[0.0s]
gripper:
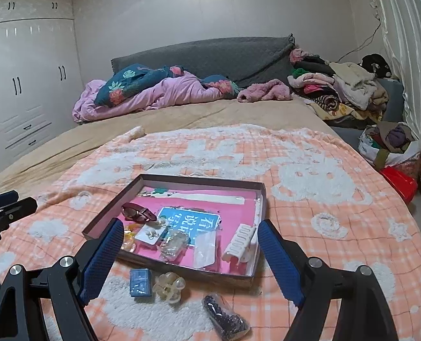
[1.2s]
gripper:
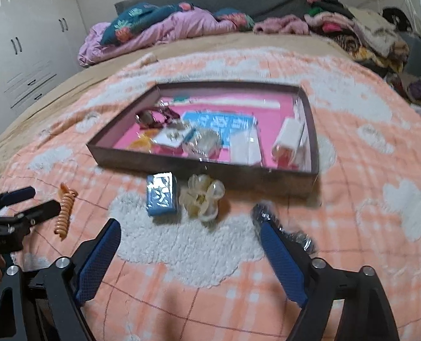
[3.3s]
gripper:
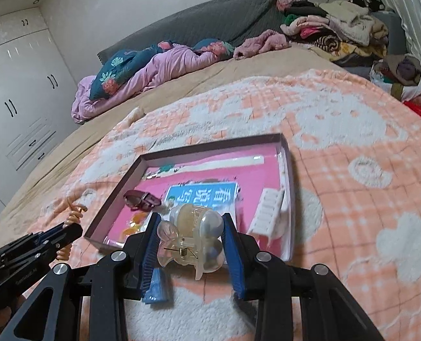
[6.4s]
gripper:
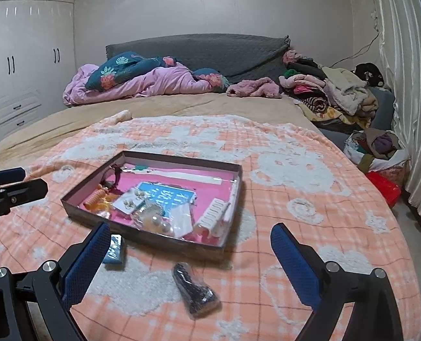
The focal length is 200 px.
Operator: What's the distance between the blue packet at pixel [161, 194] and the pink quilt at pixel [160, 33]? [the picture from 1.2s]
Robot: 151 cm
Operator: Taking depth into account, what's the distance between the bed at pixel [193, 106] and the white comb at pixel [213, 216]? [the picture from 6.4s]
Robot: 92 cm
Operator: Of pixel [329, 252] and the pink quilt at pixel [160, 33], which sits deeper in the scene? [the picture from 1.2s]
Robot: The pink quilt at pixel [160, 33]
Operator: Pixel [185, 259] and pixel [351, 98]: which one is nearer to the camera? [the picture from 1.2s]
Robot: Pixel [185, 259]
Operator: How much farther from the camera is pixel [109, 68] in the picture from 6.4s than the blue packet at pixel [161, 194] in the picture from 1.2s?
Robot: 112 cm
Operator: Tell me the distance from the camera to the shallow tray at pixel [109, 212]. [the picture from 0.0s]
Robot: 37 cm
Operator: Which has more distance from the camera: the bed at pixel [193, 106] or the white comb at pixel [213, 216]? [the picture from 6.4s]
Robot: The bed
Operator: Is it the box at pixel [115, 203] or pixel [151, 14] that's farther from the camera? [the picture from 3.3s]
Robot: Pixel [151, 14]
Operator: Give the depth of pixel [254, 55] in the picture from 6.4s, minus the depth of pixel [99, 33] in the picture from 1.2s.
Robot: 57 cm
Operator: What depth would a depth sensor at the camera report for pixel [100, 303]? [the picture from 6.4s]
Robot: 18 cm
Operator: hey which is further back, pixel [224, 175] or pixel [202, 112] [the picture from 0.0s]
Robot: Pixel [202, 112]
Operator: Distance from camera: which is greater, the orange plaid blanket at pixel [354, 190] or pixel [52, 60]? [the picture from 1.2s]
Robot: Pixel [52, 60]
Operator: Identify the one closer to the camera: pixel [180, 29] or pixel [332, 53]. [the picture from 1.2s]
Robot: Pixel [332, 53]
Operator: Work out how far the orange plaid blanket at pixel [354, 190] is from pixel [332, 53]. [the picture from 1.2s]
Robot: 85 cm
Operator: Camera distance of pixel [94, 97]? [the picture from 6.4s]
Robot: 138 cm
